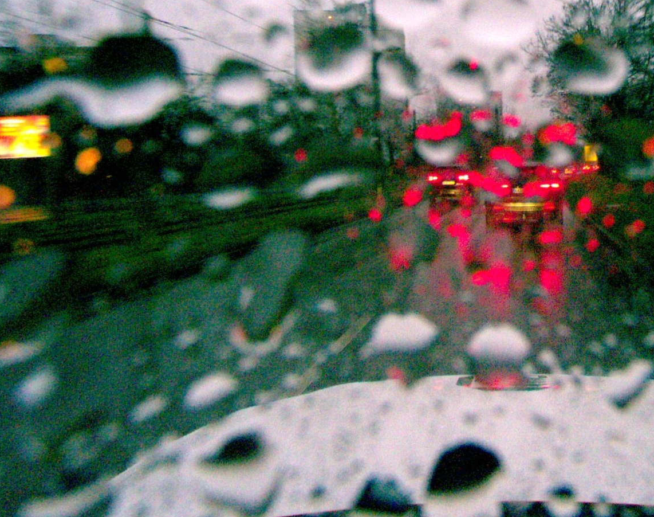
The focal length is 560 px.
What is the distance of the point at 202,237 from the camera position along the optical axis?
1313 centimetres

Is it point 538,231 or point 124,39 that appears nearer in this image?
point 124,39

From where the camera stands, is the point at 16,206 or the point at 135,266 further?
the point at 16,206

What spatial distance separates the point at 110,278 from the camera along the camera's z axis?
8.21m

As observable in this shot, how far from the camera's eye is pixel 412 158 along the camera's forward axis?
28.2 metres

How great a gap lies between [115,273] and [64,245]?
577cm

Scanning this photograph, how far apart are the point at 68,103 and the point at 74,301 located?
45255mm

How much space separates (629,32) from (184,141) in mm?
44291

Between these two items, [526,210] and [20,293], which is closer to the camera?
[20,293]

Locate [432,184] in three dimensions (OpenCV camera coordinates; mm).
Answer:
(4181, -2822, 21889)

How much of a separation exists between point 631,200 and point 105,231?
15478 mm

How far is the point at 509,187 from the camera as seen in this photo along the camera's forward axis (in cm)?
1169

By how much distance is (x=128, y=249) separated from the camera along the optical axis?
11348 millimetres

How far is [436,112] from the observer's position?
36.9 m

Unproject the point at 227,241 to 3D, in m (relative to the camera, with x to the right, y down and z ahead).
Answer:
(-1.68, -0.36, 11.35)

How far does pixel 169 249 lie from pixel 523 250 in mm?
6767

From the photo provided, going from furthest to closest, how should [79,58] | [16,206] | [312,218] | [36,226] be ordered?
[16,206]
[79,58]
[36,226]
[312,218]

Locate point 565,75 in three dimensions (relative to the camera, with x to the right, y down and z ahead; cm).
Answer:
(1279, -969, 2735)

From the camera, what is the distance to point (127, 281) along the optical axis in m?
8.23

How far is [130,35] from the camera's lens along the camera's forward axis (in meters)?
9.69

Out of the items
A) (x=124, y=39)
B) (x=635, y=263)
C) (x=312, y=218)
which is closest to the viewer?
(x=635, y=263)

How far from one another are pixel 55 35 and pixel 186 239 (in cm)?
1346

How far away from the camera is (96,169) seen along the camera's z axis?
50.0 metres
